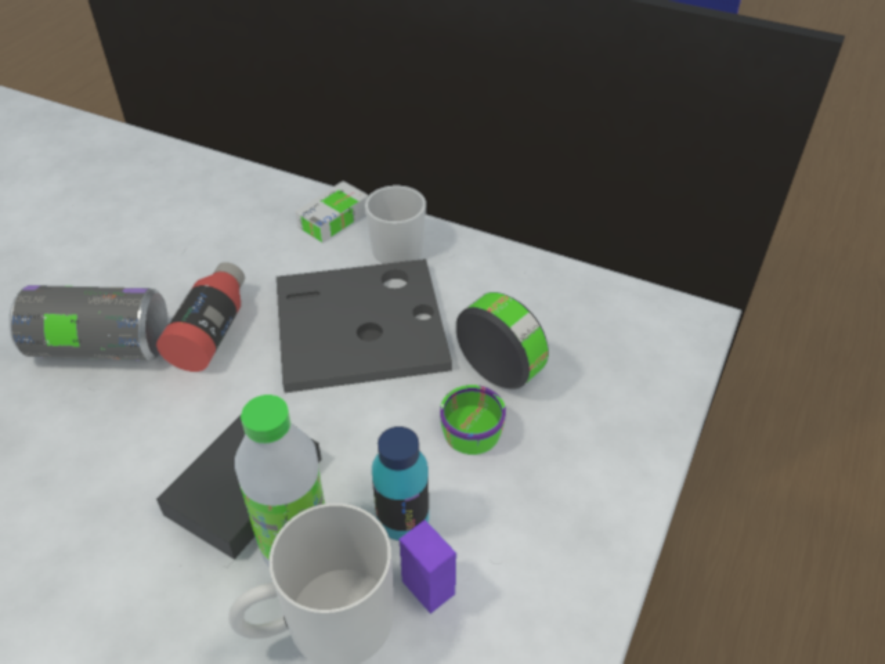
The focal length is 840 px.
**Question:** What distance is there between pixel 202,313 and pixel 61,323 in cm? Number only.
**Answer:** 12.0

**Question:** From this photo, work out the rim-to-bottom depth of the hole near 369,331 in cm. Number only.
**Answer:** 1.0

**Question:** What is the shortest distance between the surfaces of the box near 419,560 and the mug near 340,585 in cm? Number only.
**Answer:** 1.1

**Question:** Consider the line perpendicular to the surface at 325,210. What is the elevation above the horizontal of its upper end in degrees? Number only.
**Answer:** 89

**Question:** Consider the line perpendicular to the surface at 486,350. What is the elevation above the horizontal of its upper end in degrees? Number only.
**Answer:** 0

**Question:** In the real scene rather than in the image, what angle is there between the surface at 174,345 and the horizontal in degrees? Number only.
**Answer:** 90

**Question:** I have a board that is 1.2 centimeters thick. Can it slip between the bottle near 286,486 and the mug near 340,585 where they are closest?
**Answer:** no

